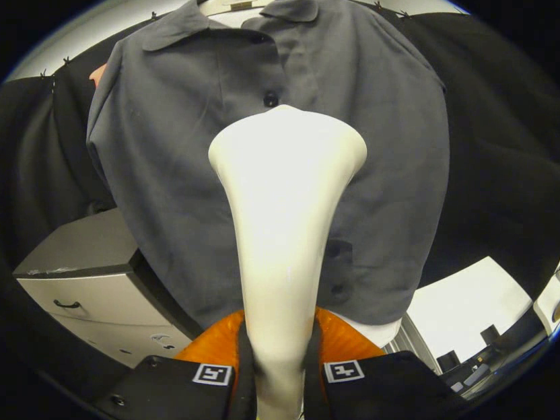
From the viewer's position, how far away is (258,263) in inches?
3.88

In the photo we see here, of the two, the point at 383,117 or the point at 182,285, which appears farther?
the point at 182,285

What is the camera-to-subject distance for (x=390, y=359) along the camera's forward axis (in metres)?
0.058

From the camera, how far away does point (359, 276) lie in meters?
0.275

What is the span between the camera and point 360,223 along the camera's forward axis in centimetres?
25.1

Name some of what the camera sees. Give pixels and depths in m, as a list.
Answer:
- garment steamer (285,233): 0.098 m
- grey shirt (167,167): 0.223 m

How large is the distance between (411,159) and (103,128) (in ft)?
1.199

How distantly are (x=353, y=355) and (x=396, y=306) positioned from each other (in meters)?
0.292

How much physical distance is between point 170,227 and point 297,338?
0.219m

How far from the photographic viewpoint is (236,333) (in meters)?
0.096

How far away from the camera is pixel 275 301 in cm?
9.3

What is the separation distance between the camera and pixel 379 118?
8.30 inches

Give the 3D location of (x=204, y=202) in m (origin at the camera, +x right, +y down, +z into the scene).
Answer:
(-0.087, -0.010, 0.244)

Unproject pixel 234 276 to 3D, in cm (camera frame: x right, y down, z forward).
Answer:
(-6.2, 10.4, 28.3)

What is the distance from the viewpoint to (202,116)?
8.18 inches

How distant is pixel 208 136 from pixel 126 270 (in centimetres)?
22.9

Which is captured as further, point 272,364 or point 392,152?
point 392,152

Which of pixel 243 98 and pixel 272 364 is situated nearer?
pixel 272 364
